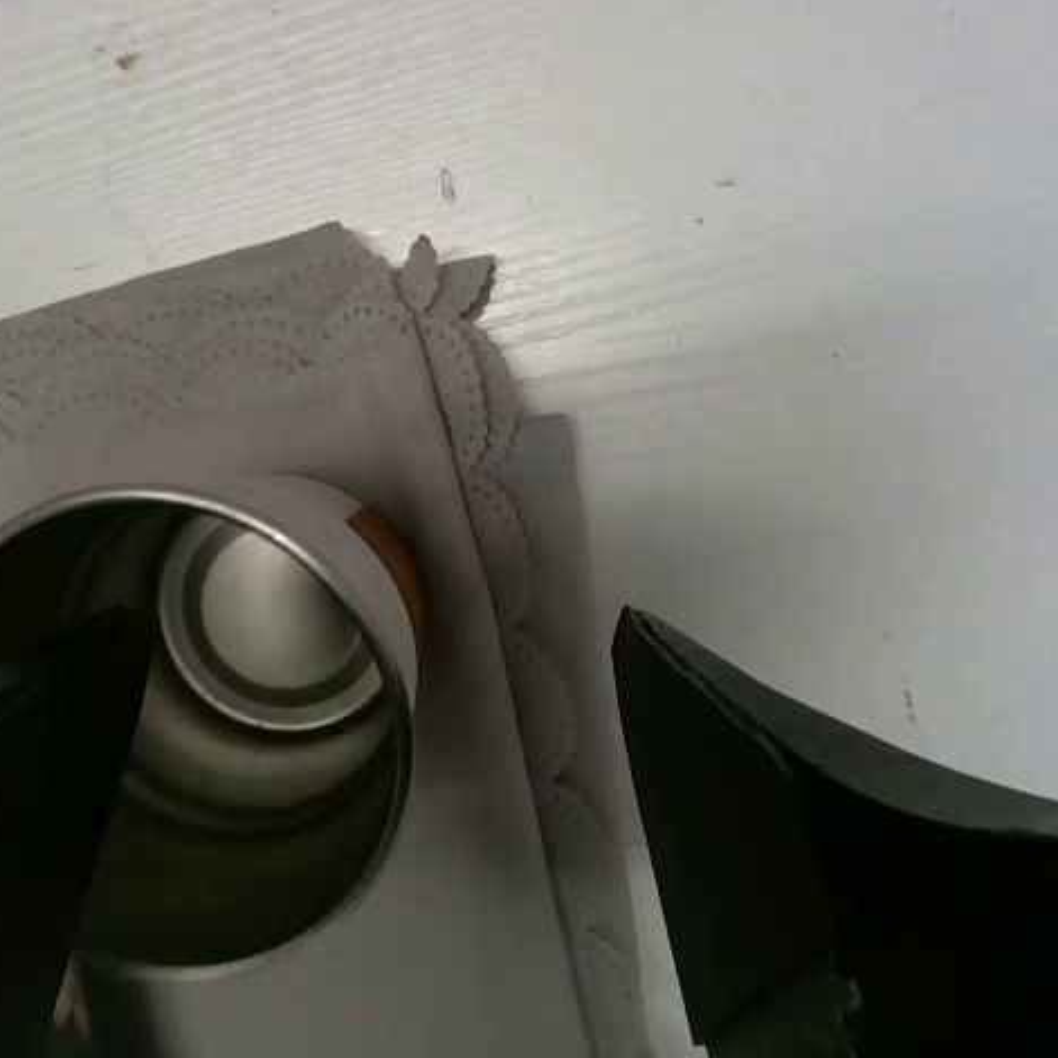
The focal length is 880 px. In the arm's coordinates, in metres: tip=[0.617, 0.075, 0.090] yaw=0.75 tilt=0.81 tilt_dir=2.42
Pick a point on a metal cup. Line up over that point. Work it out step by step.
Metal cup: at (174, 731)
Going straight down, the gripper lands at: (379, 630)
Error right in the image ≈ -0.048 m
Error up in the image ≈ -0.030 m
Image right, in the arm's axes = (cos(yaw), sin(yaw)) = (cos(0.75), sin(0.75)) = (0.732, 0.682)
Image up, in the arm's axes = (-sin(yaw), cos(yaw)) = (-0.682, 0.732)
Move = error right * image right + error up * image up = -0.048 * (0.732, 0.682) + (-0.030) * (-0.682, 0.732) = (-0.015, -0.055) m
Target = tip + move = (0.617, 0.075) + (-0.015, -0.055) = (0.602, 0.020) m
Length of the move = sqrt((-0.015)^2 + (-0.055)^2) = 0.057 m
Already lined up (within 0.02 m)? 0.057 >= 0.02, so no
